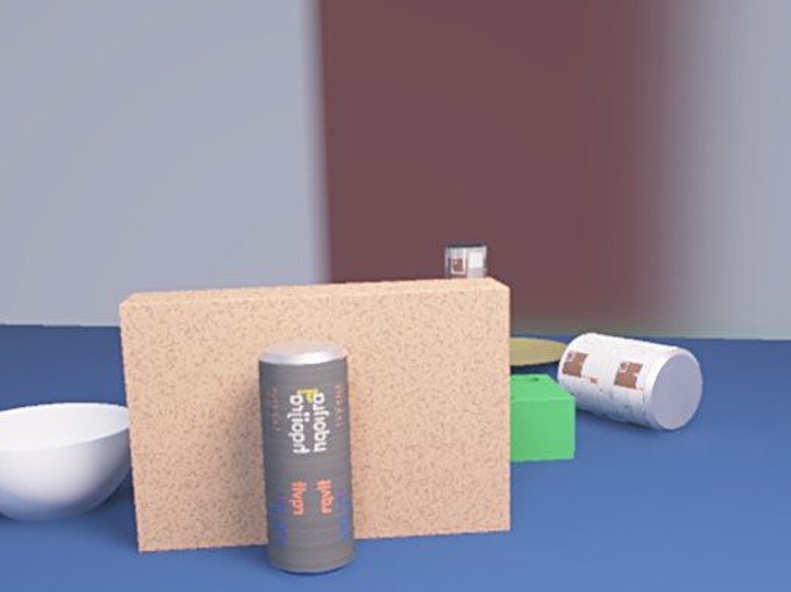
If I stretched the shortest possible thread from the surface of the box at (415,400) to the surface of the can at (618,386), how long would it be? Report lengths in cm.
21
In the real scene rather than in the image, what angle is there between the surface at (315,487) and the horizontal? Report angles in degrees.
90
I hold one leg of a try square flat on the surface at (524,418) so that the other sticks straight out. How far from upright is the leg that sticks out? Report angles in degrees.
90
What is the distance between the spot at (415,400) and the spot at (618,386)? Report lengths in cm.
30
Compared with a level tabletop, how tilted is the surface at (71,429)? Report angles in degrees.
78
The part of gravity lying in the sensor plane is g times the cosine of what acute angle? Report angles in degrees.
7
